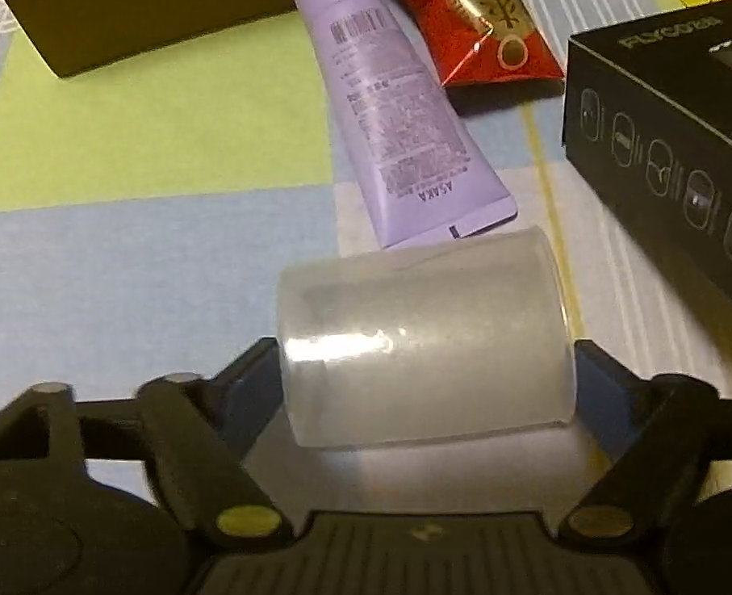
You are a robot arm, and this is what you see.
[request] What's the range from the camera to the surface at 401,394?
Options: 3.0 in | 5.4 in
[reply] 5.4 in
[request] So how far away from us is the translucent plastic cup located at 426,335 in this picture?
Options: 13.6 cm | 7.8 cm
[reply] 13.6 cm
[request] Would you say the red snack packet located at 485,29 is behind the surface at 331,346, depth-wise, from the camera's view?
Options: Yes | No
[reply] Yes
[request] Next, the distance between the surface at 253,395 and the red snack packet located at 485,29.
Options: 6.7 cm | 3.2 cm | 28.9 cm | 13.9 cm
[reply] 13.9 cm
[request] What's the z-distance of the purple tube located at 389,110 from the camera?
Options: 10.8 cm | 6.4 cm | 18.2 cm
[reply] 18.2 cm
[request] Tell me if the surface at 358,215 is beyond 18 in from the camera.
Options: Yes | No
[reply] No
